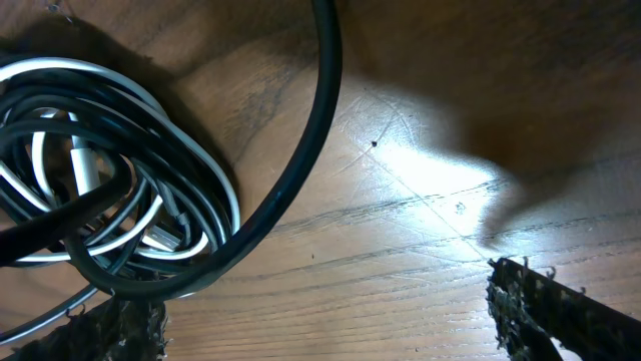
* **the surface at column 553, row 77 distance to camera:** 7 cm
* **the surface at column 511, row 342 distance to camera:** 9 cm
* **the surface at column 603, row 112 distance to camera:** 8 cm
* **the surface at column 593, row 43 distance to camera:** 7 cm
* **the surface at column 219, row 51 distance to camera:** 9 cm
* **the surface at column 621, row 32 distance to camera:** 7 cm
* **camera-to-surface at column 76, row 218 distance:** 9 cm
